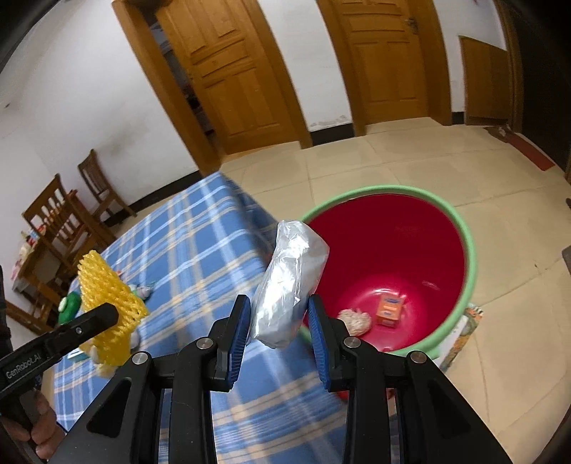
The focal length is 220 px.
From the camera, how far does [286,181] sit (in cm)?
137.6

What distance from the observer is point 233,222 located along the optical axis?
30.2 cm

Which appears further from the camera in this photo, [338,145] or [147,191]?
[147,191]

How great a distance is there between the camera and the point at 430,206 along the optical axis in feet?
0.775

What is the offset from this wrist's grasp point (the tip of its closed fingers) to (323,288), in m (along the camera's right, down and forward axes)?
(0.078, 0.044, 0.264)

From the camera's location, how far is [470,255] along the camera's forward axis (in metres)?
0.163

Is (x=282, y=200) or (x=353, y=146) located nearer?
(x=282, y=200)

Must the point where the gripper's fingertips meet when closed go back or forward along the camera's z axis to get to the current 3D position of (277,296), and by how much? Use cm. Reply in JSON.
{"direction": "back", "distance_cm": 2.1}

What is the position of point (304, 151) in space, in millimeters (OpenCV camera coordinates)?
(185, -709, 1580)

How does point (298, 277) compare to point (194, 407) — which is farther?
point (298, 277)

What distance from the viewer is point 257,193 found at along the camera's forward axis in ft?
4.563

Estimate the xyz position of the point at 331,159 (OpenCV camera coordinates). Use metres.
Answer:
(0.346, -0.575, 1.392)

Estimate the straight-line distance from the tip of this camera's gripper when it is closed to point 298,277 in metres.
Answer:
0.029

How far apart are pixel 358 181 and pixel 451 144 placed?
2.922ft

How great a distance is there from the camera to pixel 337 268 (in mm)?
385

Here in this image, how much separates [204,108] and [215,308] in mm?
2091

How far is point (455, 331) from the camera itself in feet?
1.010

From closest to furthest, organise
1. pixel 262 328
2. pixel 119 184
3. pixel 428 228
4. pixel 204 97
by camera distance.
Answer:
1. pixel 262 328
2. pixel 428 228
3. pixel 204 97
4. pixel 119 184

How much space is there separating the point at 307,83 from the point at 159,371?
1.662m

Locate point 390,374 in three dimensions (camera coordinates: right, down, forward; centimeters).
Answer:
(3.8, 4.5, 6.0)

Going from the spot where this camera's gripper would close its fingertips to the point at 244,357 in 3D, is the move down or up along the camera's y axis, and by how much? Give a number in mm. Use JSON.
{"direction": "down", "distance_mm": 59}

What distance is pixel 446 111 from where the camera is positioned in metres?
1.218

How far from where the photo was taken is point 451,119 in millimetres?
1248

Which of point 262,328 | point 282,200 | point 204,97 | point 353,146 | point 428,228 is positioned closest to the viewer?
point 262,328

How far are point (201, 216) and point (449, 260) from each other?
0.375 m

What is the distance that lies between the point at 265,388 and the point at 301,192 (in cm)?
118.7

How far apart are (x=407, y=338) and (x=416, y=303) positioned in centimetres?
7.1
